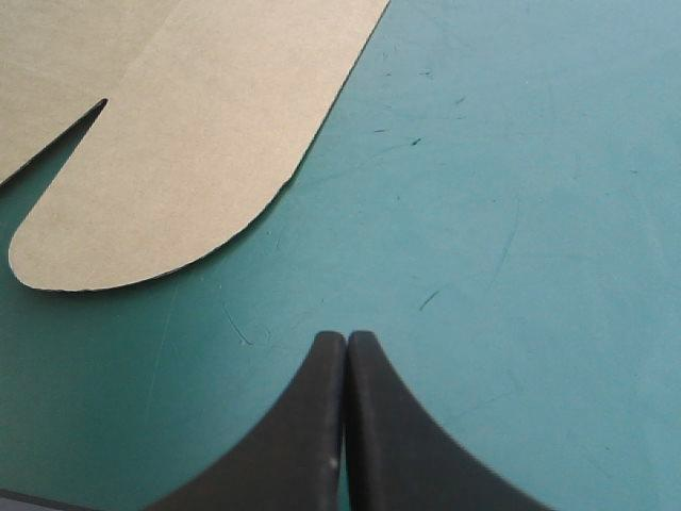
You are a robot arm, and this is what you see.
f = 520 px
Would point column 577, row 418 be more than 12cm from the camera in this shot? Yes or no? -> Yes.
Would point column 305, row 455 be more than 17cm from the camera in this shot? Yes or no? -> No.
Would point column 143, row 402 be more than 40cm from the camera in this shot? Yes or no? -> No.
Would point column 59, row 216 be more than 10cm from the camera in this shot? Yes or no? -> Yes.
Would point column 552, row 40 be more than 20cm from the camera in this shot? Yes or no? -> Yes.
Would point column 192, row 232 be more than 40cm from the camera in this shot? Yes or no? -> No.
